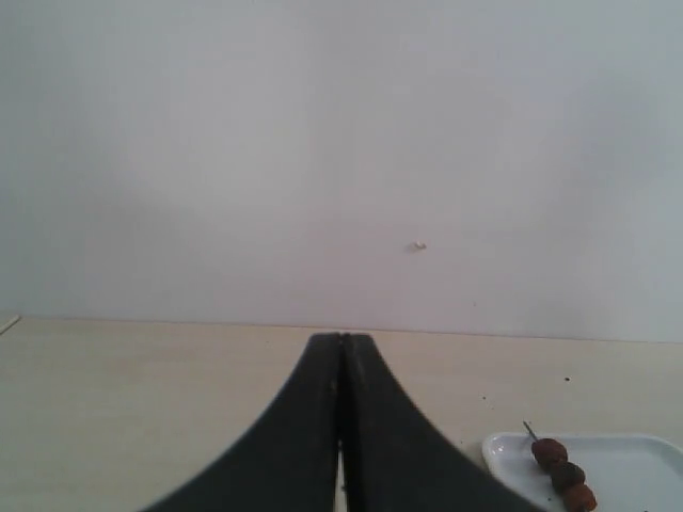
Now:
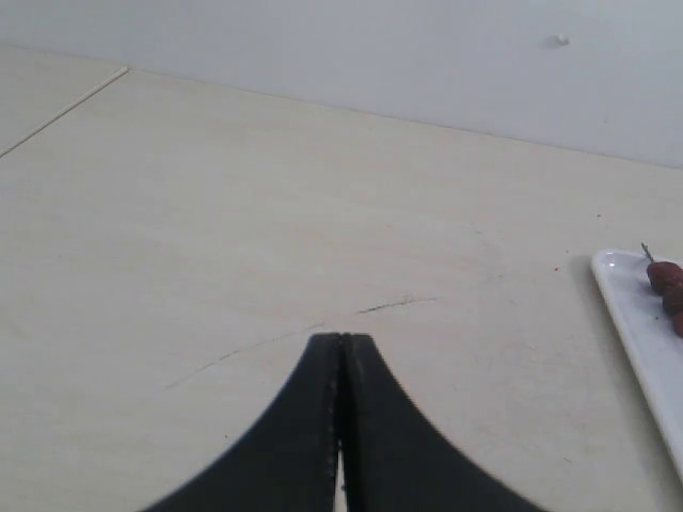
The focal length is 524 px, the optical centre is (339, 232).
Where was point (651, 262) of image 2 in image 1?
[534, 440]
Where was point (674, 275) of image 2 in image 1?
[556, 451]
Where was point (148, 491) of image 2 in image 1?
out of view
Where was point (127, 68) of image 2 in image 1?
[19, 316]
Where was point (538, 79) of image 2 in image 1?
[408, 278]
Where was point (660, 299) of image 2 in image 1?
[548, 478]
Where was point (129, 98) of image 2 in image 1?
[19, 349]
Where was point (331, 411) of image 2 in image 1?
on the gripper
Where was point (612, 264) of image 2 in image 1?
[500, 448]
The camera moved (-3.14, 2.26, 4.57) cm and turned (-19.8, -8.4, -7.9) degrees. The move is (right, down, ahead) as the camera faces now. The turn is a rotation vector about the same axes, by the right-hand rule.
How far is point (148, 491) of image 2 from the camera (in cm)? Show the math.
Same point in image 1: out of view, so can't triangulate
Depth ≈ 25.8 cm
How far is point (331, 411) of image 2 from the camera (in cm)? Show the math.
Same point in image 1: it moves with the camera, so can't triangulate
Depth ≈ 8.6 cm
